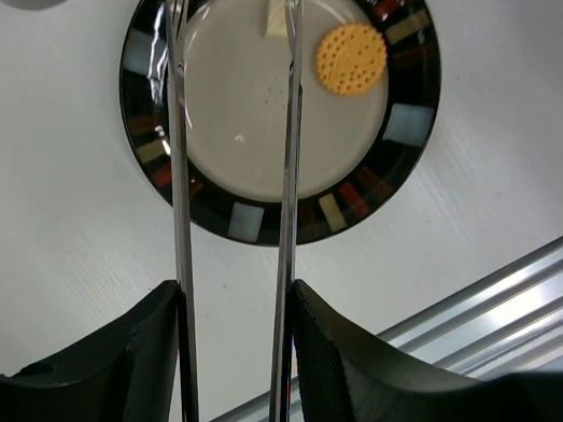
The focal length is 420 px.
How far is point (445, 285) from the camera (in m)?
0.348
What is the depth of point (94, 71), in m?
0.321
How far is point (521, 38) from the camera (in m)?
0.300
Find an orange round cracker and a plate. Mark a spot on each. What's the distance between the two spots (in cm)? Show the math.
Orange round cracker: at (351, 58), depth ~ 29.0 cm
Plate: at (257, 223), depth ~ 32.1 cm
Offset across the image ~ 13.0 cm
Depth offset = 32.1 - 29.0 = 3.1 cm
Total distance = sqrt(offset across the image**2 + depth offset**2) = sqrt(13.0**2 + 3.1**2) = 13.4 cm
